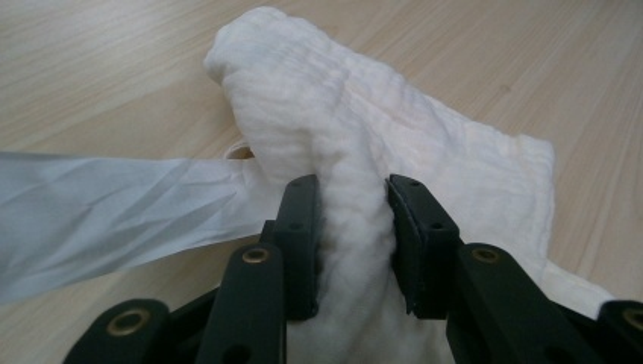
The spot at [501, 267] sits 6 cm from the camera.
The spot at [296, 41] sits 12 cm from the camera.
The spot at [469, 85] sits 17 cm from the camera.
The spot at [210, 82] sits 14 cm from the camera.
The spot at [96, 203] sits 9 cm from the camera.
